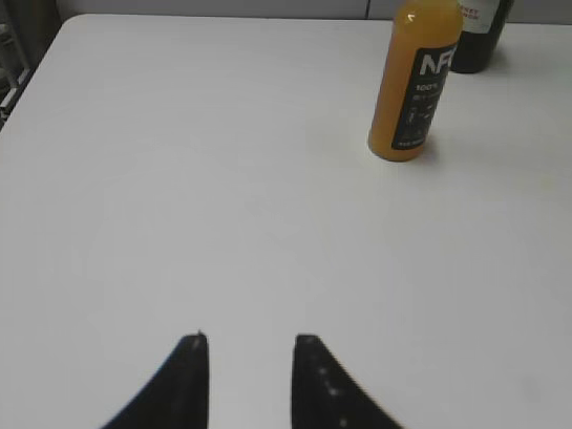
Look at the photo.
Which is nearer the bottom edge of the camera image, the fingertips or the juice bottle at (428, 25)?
The fingertips are closer to the bottom edge than the juice bottle at (428, 25).

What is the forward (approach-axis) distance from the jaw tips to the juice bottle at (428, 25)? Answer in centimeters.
34.0 cm ahead.

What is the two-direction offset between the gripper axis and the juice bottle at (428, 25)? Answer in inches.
Go 5.6 in right and 3.4 in up.

